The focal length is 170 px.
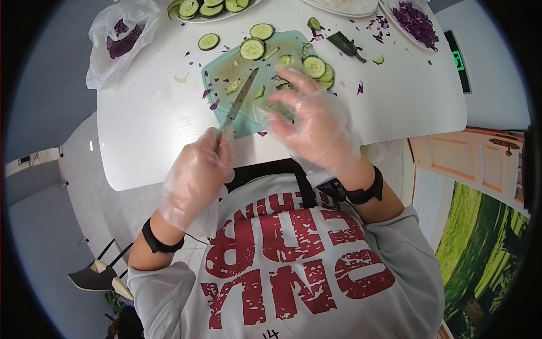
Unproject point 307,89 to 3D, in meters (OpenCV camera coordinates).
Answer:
(0.047, -0.101, 0.200)

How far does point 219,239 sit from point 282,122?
0.661 feet

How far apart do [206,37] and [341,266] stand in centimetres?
39.1

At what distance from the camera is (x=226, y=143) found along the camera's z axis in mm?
222

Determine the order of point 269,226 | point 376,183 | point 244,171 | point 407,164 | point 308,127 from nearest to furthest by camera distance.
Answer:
1. point 308,127
2. point 376,183
3. point 269,226
4. point 244,171
5. point 407,164

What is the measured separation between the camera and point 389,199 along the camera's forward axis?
0.763 ft

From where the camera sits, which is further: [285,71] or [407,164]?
[407,164]

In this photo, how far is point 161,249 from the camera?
0.668ft

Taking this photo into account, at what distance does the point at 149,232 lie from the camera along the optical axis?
20.7 cm

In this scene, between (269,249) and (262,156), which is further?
(262,156)

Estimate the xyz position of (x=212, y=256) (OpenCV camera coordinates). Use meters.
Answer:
(-0.084, 0.127, 0.220)

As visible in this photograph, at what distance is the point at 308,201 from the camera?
30.0cm

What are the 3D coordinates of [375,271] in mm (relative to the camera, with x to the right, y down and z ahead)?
(115, 110, 138)

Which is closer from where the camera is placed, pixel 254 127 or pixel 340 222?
pixel 340 222

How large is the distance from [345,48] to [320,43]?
0.042 m

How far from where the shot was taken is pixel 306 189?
12.47 inches

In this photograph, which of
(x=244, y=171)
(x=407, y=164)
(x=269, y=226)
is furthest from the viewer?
(x=407, y=164)

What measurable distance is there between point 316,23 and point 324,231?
0.324m

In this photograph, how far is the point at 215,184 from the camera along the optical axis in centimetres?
21.4

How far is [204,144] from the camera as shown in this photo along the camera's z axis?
7.90 inches

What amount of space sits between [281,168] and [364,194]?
185mm

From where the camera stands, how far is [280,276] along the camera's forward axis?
0.171 meters

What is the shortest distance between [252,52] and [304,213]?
260mm
